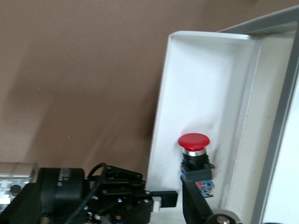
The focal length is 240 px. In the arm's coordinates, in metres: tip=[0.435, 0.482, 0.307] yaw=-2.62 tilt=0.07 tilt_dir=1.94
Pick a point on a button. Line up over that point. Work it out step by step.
Button: at (194, 156)
Where the gripper would land: (121, 98)
Gap right in the image ≈ 0.093 m
Gap up in the image ≈ -0.036 m
Image right, in the arm's axes = (cos(yaw), sin(yaw)) = (cos(-2.62), sin(-2.62)) = (-0.867, -0.498)
Image up, in the arm's axes = (-sin(yaw), cos(yaw)) = (0.498, -0.867)
Move = gap right · image right + gap up · image up = 0.093 · (-0.867, -0.498) + (-0.036) · (0.498, -0.867) = (-0.099, -0.015) m
Goal = tip + move = (0.435, 0.482) + (-0.099, -0.015) = (0.336, 0.467) m
Distance to move = √((-0.099)² + (-0.015)²) = 0.100 m
Lined up before moving (within 0.02 m)? 0.100 ≥ 0.02, so no
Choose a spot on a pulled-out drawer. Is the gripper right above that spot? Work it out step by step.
Pulled-out drawer: at (200, 59)
Where the gripper would land: (121, 98)
Gap right in the image ≈ 0.097 m
Gap up in the image ≈ 0.080 m
Image right, in the arm's axes = (cos(yaw), sin(yaw)) = (cos(-2.62), sin(-2.62)) = (-0.867, -0.498)
Image up, in the arm's axes = (-sin(yaw), cos(yaw)) = (0.498, -0.867)
Move = gap right · image right + gap up · image up = 0.097 · (-0.867, -0.498) + 0.080 · (0.498, -0.867) = (-0.044, -0.118) m
Goal = tip + move = (0.435, 0.482) + (-0.044, -0.118) = (0.391, 0.364) m
Distance to move = √((-0.044)² + (-0.118)²) = 0.126 m
Lined up (within 0.02 m)? 0.126 ≥ 0.02, so no
